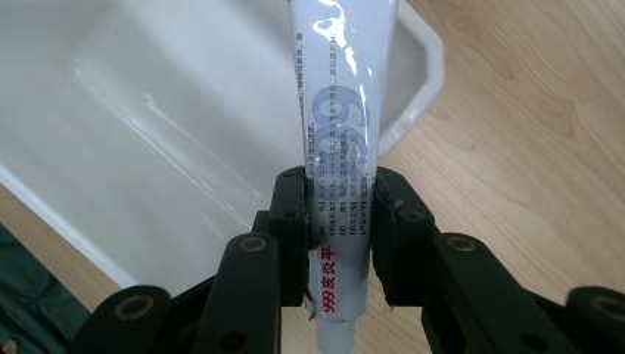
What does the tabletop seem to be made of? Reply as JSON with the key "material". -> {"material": "wood"}
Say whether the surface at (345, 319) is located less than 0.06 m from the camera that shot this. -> No
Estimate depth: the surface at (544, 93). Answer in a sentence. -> It's about 0.251 m away.
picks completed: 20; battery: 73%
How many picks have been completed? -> 20 picks
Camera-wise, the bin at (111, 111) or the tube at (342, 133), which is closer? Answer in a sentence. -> That's the tube.
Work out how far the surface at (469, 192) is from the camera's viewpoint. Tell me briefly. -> Around 0.263 m.
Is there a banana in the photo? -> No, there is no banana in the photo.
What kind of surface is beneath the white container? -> A light wood-grain tabletop
